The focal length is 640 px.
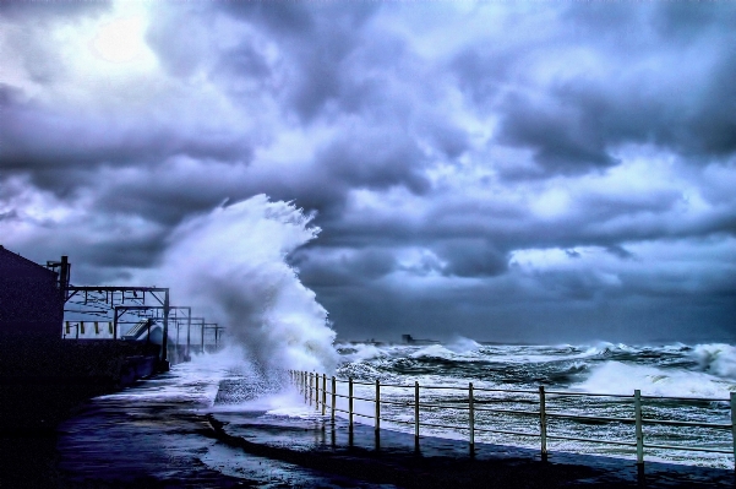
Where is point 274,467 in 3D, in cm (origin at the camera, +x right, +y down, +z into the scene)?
(-137, 328, 940)

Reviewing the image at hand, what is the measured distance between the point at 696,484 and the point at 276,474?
17.7 ft

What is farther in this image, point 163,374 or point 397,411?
point 163,374

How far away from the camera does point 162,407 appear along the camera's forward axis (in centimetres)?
1894

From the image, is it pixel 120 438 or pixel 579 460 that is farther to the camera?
pixel 120 438

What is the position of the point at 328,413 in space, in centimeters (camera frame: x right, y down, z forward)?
(-108, 465, 1756)

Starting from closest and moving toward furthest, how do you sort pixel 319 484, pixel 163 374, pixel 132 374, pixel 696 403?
pixel 319 484
pixel 696 403
pixel 132 374
pixel 163 374

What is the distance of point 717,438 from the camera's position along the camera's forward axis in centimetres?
1559

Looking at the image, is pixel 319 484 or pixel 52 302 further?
pixel 52 302

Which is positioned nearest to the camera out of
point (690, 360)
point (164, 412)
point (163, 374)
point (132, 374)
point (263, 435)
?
point (263, 435)

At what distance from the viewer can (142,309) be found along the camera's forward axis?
2366 inches

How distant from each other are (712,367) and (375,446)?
135ft

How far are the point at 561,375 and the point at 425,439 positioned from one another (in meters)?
34.5

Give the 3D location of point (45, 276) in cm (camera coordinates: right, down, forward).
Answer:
(-2944, 291, 5834)

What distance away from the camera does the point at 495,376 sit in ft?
138

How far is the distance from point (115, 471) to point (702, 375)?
38.9 meters

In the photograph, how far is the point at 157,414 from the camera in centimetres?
1684

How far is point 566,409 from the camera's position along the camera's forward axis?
21375mm

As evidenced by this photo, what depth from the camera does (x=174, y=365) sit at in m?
60.7

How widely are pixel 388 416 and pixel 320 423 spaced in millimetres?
4814

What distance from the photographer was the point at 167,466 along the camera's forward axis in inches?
369

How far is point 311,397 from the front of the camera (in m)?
18.9

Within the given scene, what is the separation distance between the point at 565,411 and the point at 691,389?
1497 cm
